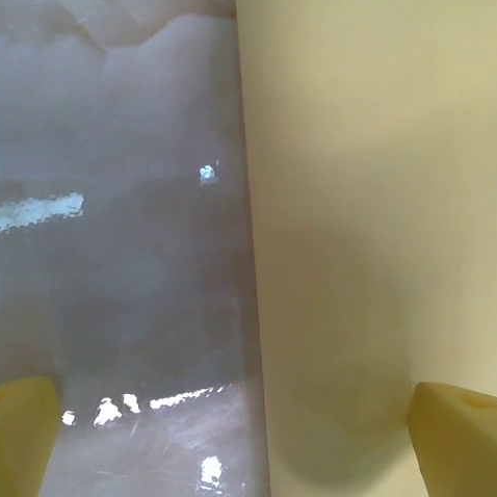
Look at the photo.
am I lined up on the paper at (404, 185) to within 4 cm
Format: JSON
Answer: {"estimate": false}
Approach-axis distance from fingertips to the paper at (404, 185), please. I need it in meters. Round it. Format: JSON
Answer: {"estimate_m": 0.03}
